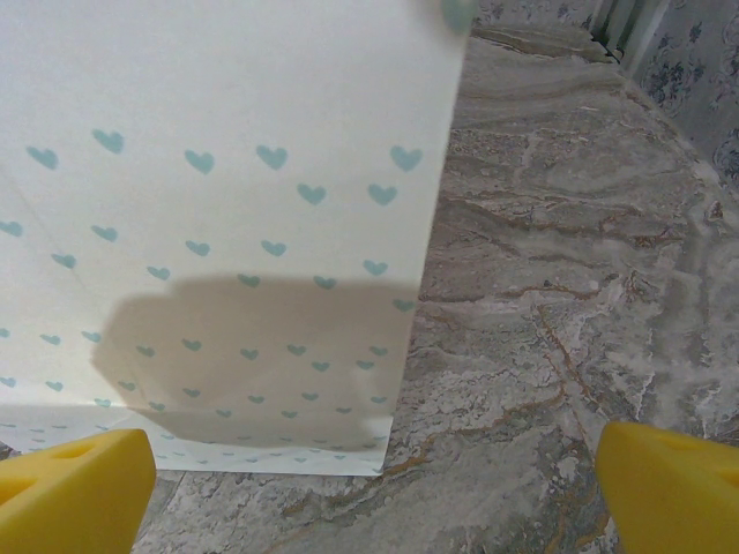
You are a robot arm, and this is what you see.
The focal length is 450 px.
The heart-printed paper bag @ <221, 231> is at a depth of 6.1 cm.
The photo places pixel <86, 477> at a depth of 7.4 cm.
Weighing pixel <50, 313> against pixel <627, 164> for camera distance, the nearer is pixel <50, 313>.
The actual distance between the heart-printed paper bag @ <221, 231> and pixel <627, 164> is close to 26.8 cm.
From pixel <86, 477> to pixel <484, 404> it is 12.6 cm.
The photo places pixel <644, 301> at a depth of 19.6 cm.
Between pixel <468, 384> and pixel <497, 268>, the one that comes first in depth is pixel <468, 384>.
